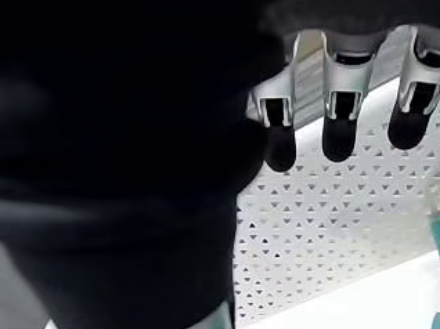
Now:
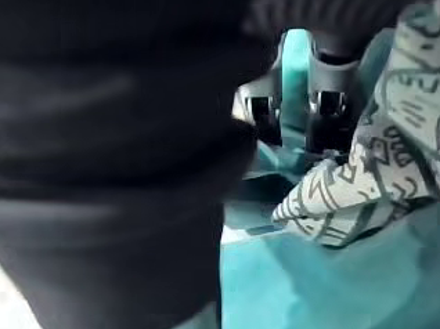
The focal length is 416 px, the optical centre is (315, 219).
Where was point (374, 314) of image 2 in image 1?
out of view
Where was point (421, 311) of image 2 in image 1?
out of view
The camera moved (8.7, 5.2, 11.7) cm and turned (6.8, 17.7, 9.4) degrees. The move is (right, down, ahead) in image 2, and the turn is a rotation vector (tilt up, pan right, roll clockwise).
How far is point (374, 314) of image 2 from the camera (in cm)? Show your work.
Match in image 1: out of view, so can't triangulate
Depth by eye ≈ 10.9 cm
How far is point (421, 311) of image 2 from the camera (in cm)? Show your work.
Match in image 1: out of view, so can't triangulate
Depth by eye ≈ 10.5 cm
